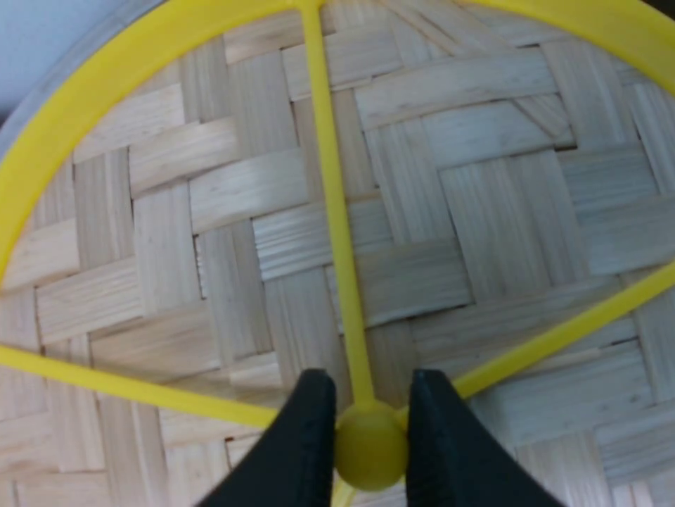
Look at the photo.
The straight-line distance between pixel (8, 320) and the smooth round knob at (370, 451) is 9 cm.
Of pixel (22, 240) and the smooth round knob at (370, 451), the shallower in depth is the smooth round knob at (370, 451).
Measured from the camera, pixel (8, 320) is 15 cm away.
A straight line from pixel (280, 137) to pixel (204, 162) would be 2 cm long.
